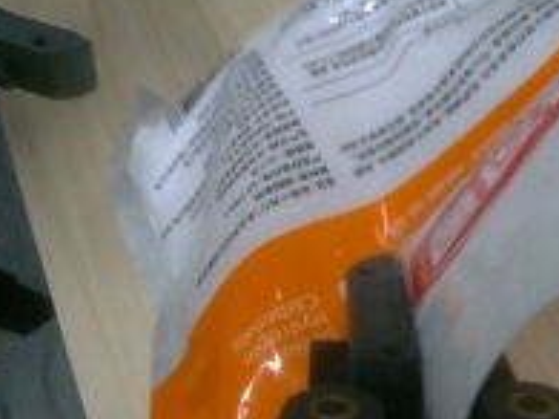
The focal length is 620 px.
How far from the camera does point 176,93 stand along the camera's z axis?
9.47 inches

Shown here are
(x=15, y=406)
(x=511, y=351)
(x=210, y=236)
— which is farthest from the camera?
(x=15, y=406)

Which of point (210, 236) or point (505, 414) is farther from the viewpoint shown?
point (210, 236)

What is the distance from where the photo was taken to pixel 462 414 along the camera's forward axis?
71 mm

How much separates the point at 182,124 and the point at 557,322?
131 millimetres

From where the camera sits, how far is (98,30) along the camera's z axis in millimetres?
266

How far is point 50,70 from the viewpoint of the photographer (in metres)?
0.17

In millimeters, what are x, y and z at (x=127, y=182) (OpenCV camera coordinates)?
(-53, -9, 226)

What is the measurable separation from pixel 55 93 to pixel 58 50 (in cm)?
1.5

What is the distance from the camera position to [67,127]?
25.4cm

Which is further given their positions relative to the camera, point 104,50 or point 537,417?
point 104,50

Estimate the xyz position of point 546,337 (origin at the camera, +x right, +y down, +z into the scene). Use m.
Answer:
(0.071, 0.034, 0.158)

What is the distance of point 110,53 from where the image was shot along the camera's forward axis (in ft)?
0.85

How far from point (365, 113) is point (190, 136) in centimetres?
6.2

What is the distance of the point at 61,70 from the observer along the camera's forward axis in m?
0.17

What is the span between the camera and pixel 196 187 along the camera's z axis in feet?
0.64

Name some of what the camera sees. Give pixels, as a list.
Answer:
- bag [336, 119]
